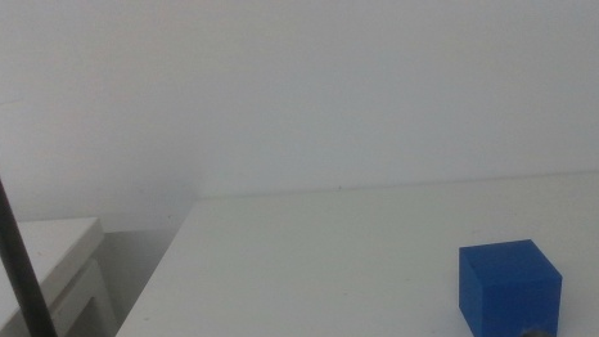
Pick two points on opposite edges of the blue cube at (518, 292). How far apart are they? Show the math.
True span ≈ 6.9 cm
Edge pixels: (460, 300), (559, 288)
Span in pixels = sqrt((559 - 460)^2 + (300 - 288)^2) = 100 px
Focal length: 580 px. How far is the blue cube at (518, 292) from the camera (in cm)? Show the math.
Depth = focal length * true span / span in pixels = 580 * 6.9 / 100 = 40.0 cm
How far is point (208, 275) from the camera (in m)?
0.514
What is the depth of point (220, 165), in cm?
64.6
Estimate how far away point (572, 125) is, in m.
0.601
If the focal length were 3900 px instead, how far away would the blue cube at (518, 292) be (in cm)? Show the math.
Depth = focal length * true span / span in pixels = 3900 * 6.9 / 100 = 269.1 cm
